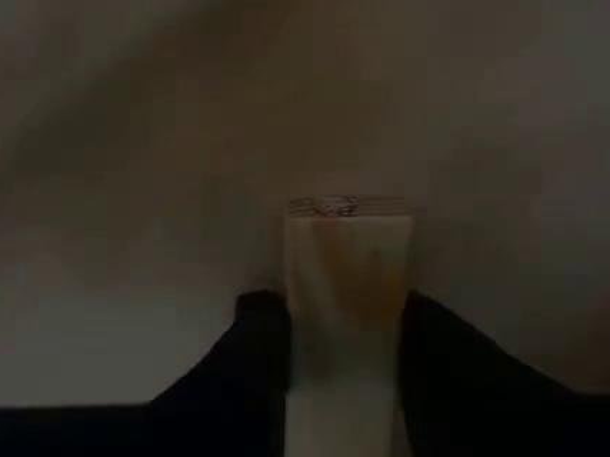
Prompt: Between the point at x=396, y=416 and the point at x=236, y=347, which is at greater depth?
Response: point at x=396, y=416

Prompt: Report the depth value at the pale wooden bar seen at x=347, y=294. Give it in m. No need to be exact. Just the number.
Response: 0.10

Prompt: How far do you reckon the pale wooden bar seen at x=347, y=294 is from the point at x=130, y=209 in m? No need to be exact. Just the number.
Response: 0.05

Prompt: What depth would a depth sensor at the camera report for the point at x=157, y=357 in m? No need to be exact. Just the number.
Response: 0.12

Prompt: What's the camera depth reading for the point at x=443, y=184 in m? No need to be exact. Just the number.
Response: 0.11

